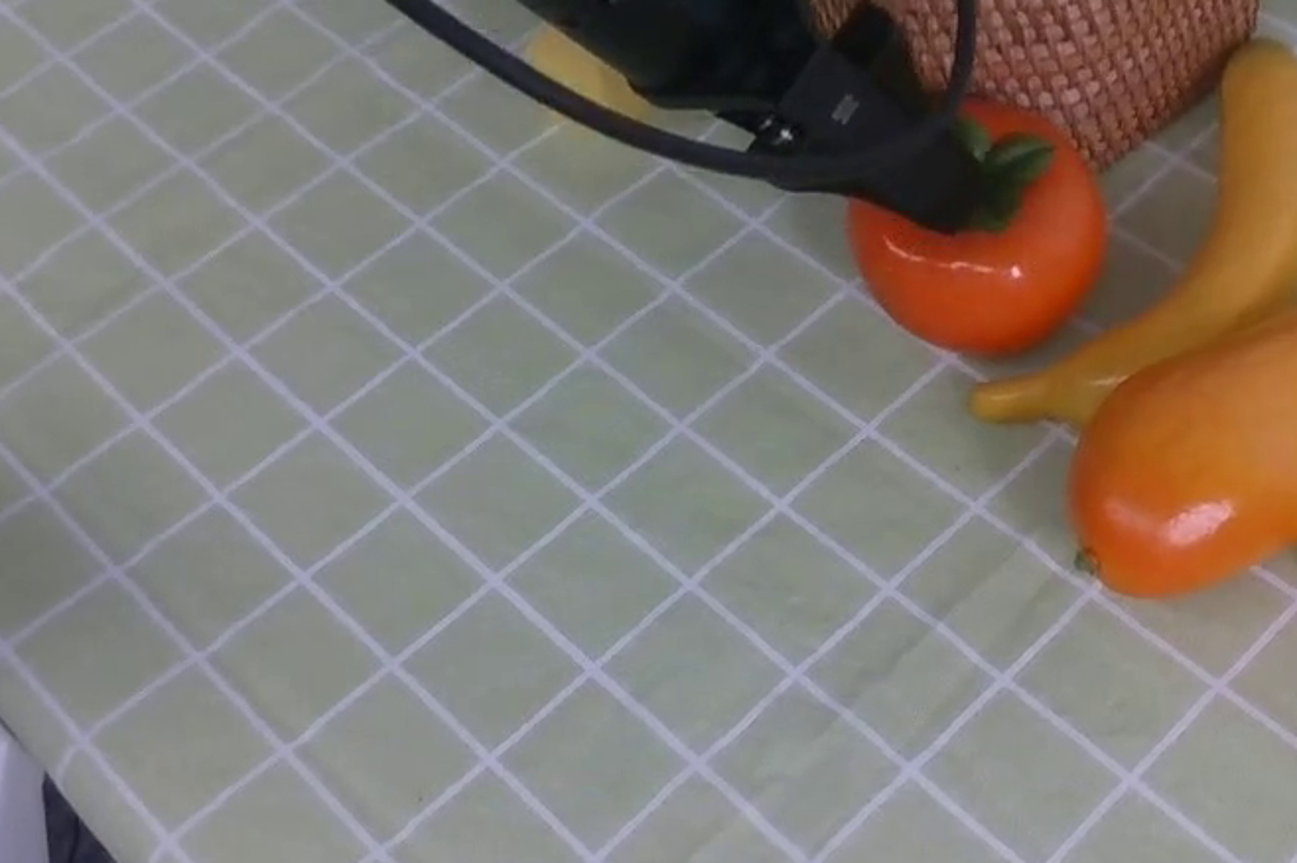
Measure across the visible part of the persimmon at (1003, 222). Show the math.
True span ≈ 7.9 cm
Edge pixels: (894, 319), (1080, 155)
Span in the image = √((1080 - 894)² + (319 - 155)²) = 248 px
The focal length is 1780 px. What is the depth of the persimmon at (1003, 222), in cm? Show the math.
Distance = focal length × true span / span in the image = 1780 × 7.9 / 248 = 56.7 cm
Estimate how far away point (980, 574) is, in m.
0.549
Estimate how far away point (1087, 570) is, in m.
0.543
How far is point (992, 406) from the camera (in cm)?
57.1
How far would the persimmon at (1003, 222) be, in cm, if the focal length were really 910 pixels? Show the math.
Distance = focal length × true span / span in the image = 910 × 7.9 / 248 = 29.0 cm
